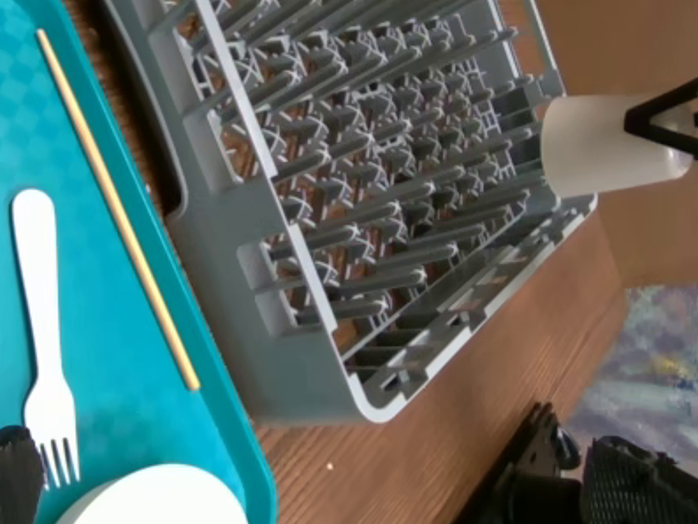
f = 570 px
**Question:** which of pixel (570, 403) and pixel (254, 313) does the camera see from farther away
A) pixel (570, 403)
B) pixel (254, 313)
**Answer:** A) pixel (570, 403)

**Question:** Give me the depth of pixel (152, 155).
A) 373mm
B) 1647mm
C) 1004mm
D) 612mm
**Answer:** A) 373mm

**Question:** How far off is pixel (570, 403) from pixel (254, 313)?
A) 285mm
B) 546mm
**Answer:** B) 546mm

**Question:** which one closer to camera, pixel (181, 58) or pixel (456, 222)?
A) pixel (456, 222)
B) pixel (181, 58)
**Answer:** B) pixel (181, 58)

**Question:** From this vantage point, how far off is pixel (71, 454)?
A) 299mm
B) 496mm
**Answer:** A) 299mm

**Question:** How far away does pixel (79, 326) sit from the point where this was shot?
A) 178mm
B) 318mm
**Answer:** B) 318mm

